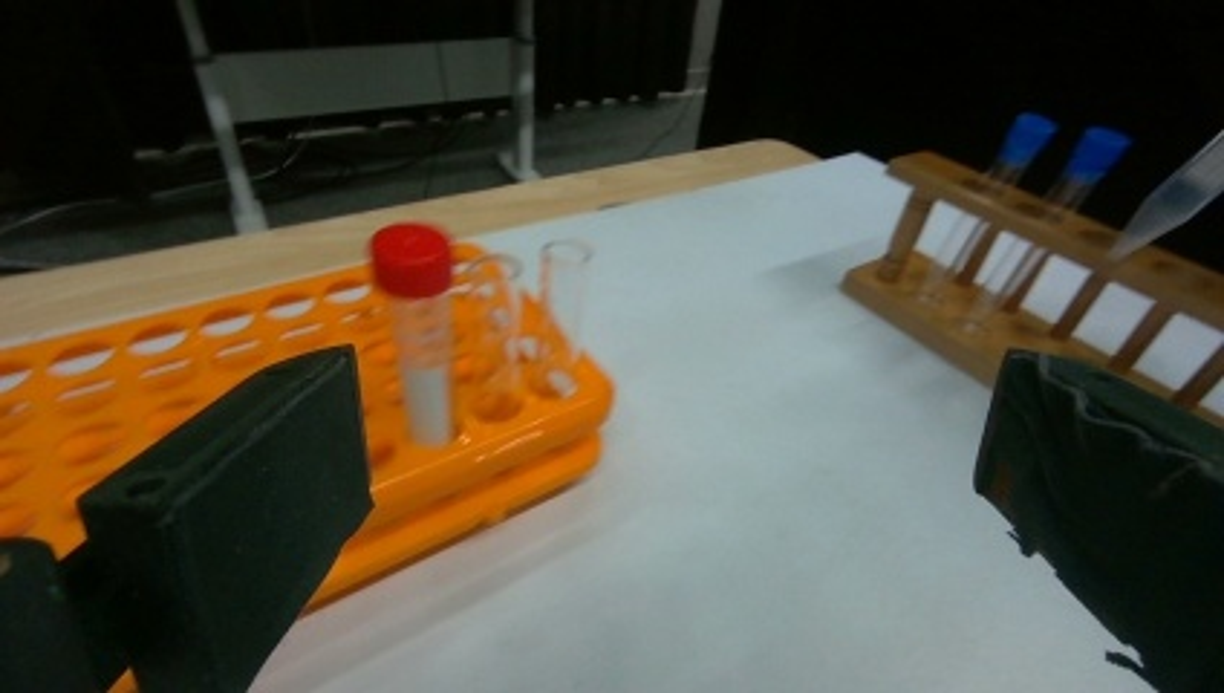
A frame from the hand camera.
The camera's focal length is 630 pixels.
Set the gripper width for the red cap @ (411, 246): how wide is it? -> about 1.8cm
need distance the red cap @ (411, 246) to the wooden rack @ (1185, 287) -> about 29.7cm
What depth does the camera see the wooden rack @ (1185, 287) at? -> about 25.1cm
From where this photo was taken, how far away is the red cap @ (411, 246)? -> about 15.3cm
